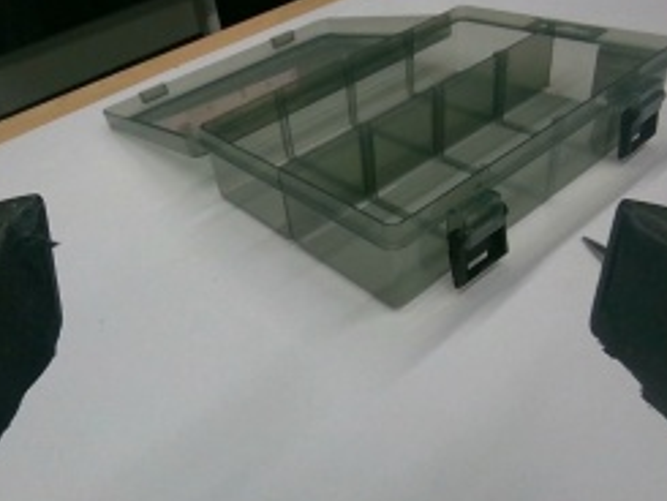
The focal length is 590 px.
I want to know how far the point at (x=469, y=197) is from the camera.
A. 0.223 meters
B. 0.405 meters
A
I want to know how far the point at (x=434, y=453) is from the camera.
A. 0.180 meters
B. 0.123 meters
A
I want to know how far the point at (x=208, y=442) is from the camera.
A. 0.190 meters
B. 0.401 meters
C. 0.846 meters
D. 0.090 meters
A
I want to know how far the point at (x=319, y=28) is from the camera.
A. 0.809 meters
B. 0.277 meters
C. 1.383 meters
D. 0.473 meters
D
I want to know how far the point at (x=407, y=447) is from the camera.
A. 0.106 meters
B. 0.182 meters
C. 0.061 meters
B
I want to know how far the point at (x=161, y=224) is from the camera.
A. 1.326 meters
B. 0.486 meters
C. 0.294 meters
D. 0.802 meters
C
